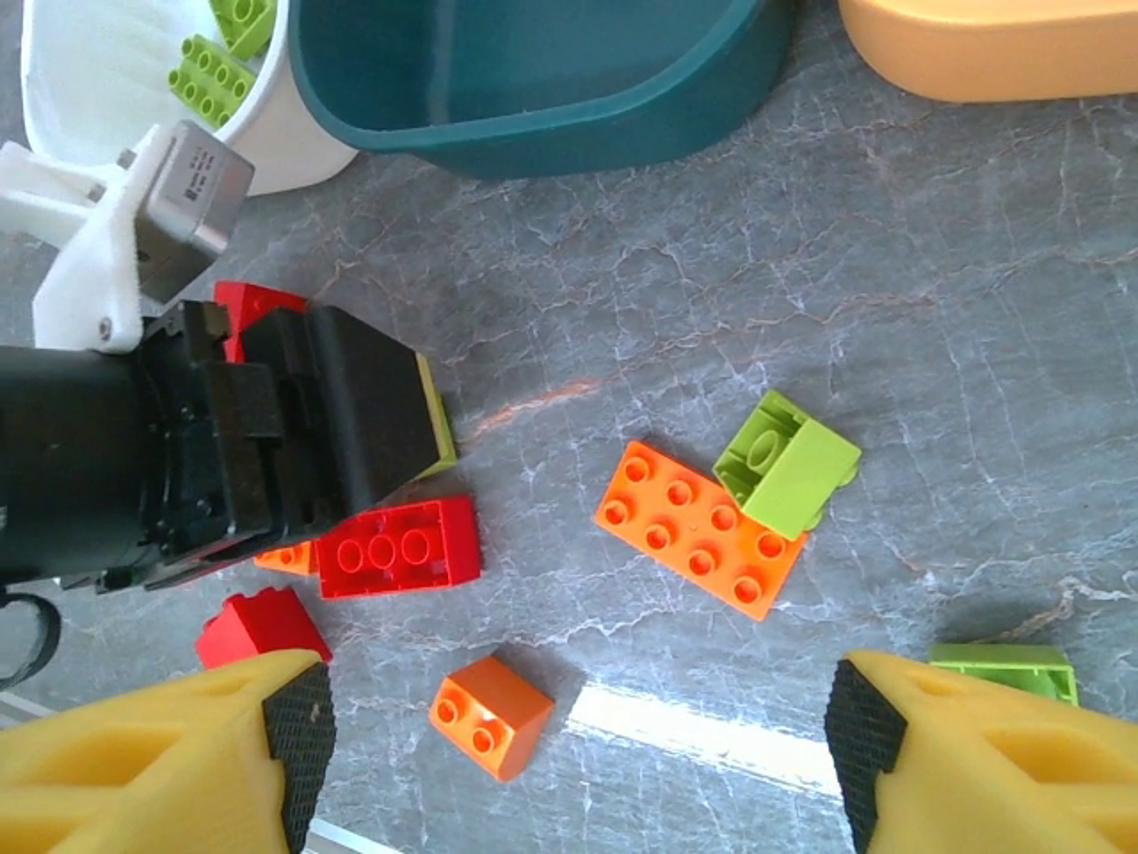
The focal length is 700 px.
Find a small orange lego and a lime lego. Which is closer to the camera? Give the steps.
Small orange lego: at (488, 714), depth ~ 23.0 cm
Lime lego: at (788, 463), depth ~ 18.6 cm
Depths: 18.6 < 23.0
Answer: lime lego
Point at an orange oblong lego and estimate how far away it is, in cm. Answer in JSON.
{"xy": [697, 527], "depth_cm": 22.1}
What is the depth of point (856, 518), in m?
0.210
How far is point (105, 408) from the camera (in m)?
0.159
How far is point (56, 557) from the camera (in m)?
0.154
